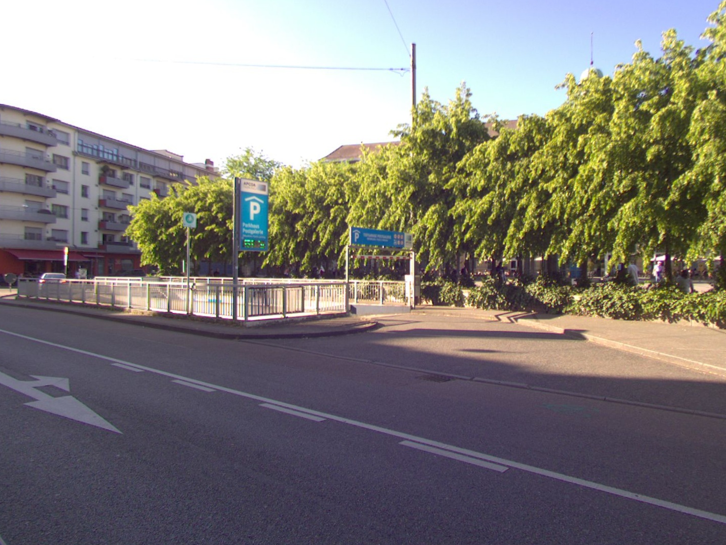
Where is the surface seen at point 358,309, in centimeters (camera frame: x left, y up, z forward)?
(16, -149, 2108)

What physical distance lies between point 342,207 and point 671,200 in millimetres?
16466

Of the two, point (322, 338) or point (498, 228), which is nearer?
point (322, 338)

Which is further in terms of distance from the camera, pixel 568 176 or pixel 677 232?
pixel 568 176

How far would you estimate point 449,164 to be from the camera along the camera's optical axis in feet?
63.3

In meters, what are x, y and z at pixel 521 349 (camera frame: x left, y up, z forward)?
(-3.18, -1.48, 10.15)

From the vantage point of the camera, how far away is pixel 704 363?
8.23 m

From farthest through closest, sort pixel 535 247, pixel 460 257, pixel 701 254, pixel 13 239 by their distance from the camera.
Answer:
pixel 13 239 > pixel 460 257 > pixel 535 247 > pixel 701 254

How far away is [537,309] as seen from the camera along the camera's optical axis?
1695 centimetres

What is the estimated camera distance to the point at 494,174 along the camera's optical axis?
16888 mm

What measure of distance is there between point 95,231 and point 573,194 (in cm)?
6330

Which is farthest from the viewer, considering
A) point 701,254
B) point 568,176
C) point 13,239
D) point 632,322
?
point 13,239

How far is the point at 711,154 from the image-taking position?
10662mm

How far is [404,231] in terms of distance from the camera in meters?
21.3

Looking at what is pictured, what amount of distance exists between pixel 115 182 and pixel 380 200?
54.9 meters

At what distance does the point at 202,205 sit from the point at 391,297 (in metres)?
16.2

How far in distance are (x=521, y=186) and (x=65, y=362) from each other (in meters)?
13.6

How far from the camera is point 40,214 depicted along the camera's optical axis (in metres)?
55.1

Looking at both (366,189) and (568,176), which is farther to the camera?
(366,189)

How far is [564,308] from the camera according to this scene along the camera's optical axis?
16.1 m

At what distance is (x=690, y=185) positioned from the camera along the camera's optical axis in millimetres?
12723

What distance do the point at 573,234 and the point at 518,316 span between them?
2.96 metres

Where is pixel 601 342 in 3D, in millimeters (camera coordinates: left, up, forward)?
(-5136, -1462, 10911)
